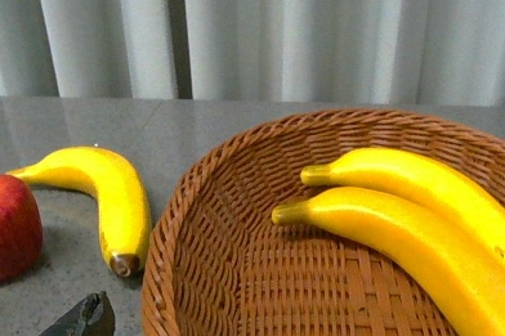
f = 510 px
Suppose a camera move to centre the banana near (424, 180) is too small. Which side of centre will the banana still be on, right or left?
right
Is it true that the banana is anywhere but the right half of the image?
no
